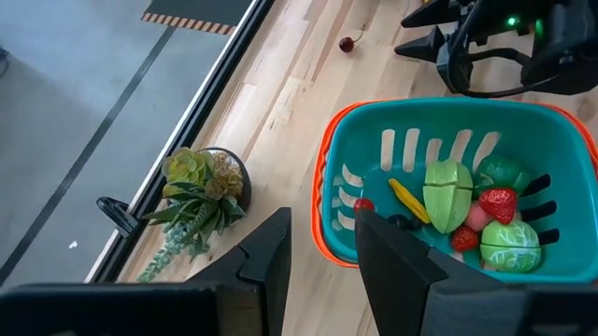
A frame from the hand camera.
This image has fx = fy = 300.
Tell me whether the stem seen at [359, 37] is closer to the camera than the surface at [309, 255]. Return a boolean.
False
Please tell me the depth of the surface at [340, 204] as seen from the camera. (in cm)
About 35.0 cm.
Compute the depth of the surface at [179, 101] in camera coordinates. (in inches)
About 64.7 in.
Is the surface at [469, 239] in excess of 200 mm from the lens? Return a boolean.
True
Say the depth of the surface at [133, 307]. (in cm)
About 3.5 cm.
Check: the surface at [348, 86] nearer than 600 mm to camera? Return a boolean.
True
